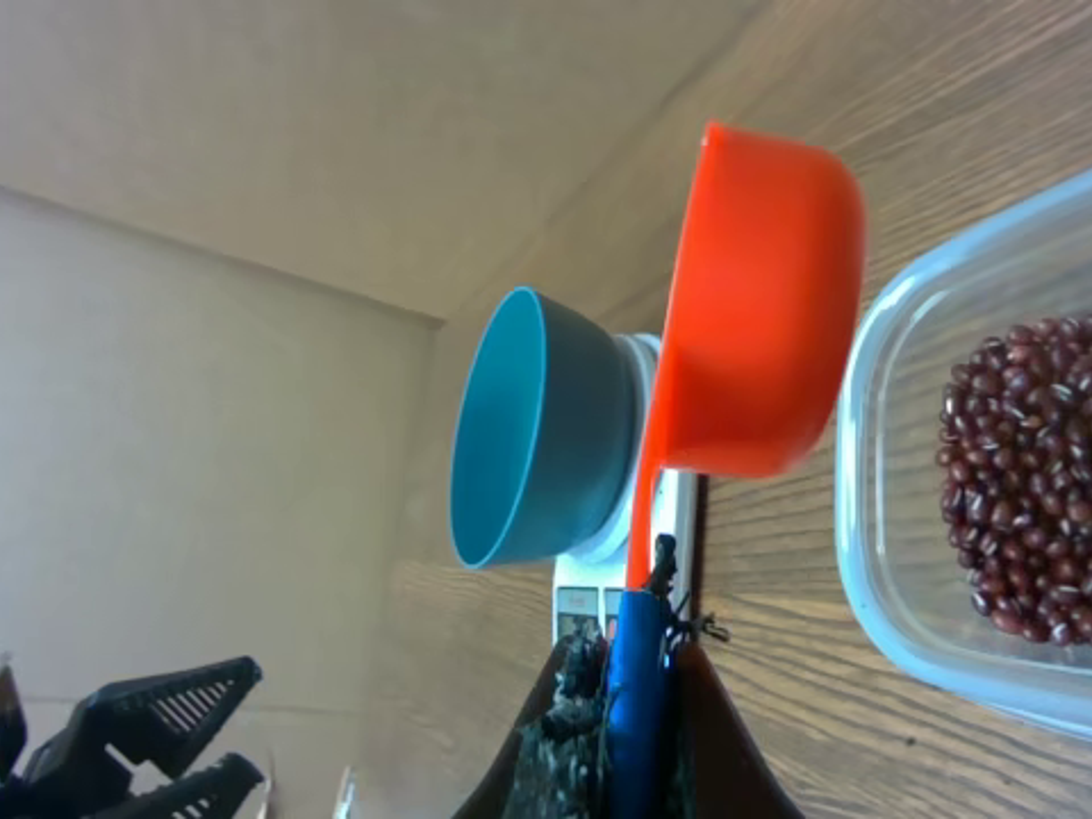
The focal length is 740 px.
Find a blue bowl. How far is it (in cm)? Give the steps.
Position in the image: (547, 419)
Edge pixels: (528, 557), (564, 307)
Size in pixels = √((564 - 528)² + (557 - 307)²) = 253 px
True size ≈ 13.5 cm
Distance = focal length · true size / size in pixels = 740 · 13.5 / 253 = 39.5 cm
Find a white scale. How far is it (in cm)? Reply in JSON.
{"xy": [592, 565], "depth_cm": 46.1}
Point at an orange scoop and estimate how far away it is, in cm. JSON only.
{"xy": [767, 260], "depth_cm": 11.3}
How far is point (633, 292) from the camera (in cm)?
55.3
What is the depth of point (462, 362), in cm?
99.5
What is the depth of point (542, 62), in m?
0.557
